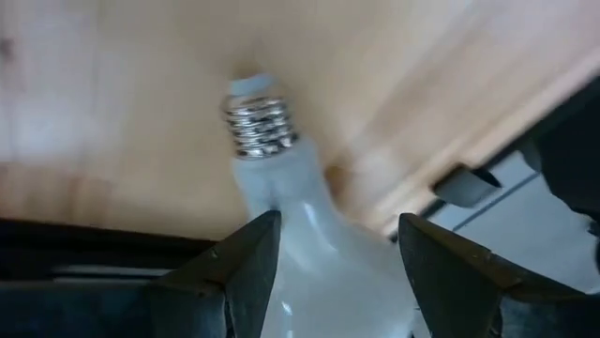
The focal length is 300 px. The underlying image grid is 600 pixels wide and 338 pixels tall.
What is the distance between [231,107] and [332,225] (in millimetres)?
66

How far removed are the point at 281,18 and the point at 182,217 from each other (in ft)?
0.361

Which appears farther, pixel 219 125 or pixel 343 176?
pixel 343 176

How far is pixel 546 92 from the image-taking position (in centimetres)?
15.4

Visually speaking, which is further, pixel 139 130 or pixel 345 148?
pixel 345 148

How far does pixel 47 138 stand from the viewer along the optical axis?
107 mm

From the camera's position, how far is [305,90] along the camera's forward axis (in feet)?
0.388

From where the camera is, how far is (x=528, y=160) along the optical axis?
0.654ft

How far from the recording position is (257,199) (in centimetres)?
11.6

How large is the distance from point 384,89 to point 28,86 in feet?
0.408

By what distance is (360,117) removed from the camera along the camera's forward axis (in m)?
0.136

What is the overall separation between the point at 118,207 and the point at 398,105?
0.450 feet

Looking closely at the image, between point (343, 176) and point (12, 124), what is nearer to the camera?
point (12, 124)

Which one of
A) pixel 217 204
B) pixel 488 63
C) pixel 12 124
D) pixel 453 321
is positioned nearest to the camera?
pixel 453 321

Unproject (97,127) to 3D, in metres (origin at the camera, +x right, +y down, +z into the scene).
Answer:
(-0.073, -0.016, 0.108)

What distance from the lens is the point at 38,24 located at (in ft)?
0.268

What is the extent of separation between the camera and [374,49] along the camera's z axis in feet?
0.368

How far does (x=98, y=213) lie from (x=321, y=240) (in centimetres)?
10.4

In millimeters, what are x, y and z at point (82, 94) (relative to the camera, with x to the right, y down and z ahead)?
(-72, -25, 98)

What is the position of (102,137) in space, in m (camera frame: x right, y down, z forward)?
(-0.074, -0.013, 0.112)

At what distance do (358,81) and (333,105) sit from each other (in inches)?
0.56

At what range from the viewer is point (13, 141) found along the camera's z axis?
0.104 metres

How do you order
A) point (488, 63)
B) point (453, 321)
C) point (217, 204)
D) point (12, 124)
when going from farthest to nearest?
point (217, 204), point (488, 63), point (12, 124), point (453, 321)
